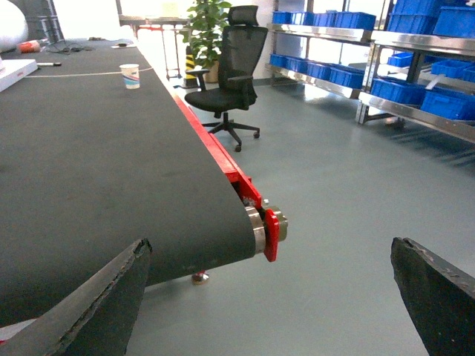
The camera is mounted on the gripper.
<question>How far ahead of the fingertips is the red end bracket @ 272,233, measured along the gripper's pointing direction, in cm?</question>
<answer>31.1</answer>
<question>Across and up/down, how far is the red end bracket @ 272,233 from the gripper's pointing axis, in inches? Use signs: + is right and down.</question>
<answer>(1.5, 9.8)</answer>
